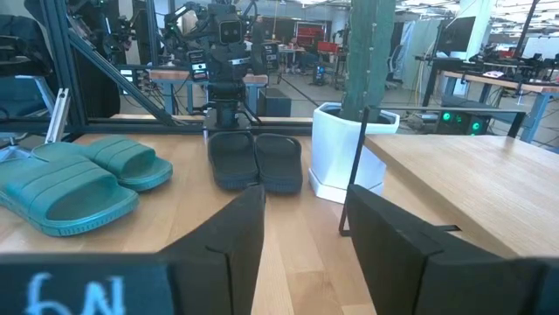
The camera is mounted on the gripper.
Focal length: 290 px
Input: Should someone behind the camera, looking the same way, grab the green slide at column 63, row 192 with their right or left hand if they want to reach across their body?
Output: right
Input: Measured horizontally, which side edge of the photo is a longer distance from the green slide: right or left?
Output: right
